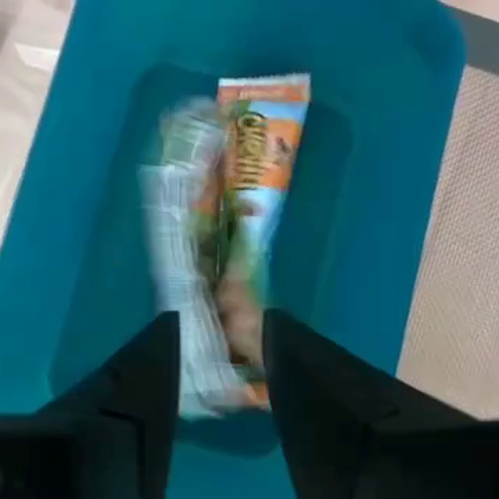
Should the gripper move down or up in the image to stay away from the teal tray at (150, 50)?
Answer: Down
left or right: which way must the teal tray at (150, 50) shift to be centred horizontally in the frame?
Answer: Right
